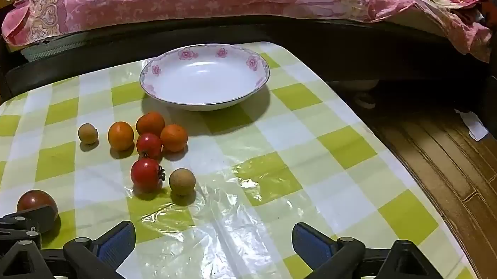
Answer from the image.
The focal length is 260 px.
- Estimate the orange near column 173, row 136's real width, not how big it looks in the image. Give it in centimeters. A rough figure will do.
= 3
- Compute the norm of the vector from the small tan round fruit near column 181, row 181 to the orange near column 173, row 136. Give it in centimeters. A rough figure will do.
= 6
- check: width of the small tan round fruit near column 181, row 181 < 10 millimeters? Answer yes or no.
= No.
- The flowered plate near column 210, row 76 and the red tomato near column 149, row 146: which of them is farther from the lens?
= flowered plate
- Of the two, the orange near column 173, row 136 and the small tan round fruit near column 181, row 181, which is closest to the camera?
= small tan round fruit
